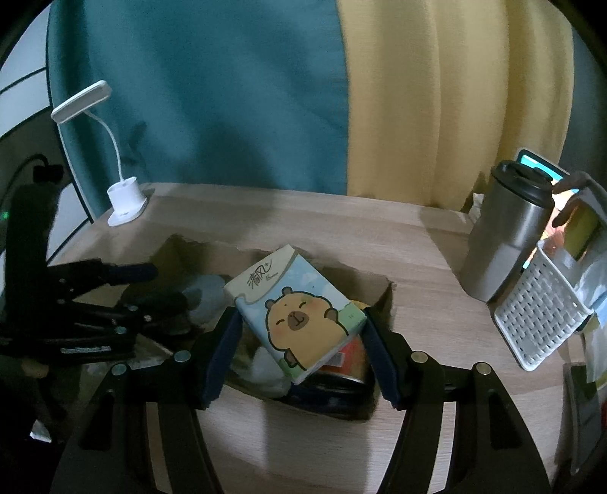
Prompt: What depth would a depth sensor at the camera report for the point at x=261, y=193, in centimeters? Answer in JSON.
Response: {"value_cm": 47.5}

Prompt: Is the cartoon capybara less than 4.7 centimeters away from where the picture was taken? Answer in JSON.
Response: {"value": false}

Prompt: Give a pixel on the torn-edged brown cardboard box, and its distance along the optical axis in centimeters. Answer in JSON.
Response: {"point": [383, 300], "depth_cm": 19.8}

Prompt: Does the photo show a light wooden desk? Answer in JSON.
Response: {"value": true}

Prompt: At what distance from the camera does the point at x=387, y=391 appear, in centimeters? Answer in JSON.
Response: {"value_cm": 6.9}

